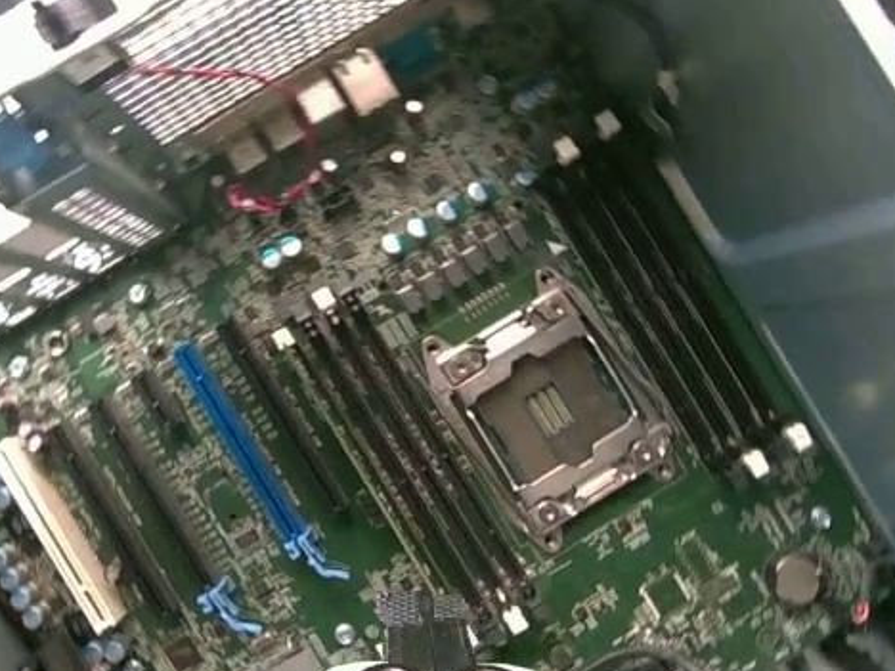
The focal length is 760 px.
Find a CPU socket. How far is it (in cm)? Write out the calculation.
Pixel: (547, 398)
Endpoints: (496, 324), (613, 490)
Size in pixels = √((613 - 496)² + (490 - 324)²) = 203 px
True size ≈ 8.4 cm
Depth = focal length × true size / size in pixels = 760 × 8.4 / 203 = 31.4 cm
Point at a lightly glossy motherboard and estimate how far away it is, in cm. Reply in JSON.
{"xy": [471, 373], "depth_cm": 31.1}
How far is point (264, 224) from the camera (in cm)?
31.7
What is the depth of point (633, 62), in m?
0.286
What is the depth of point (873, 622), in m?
0.330
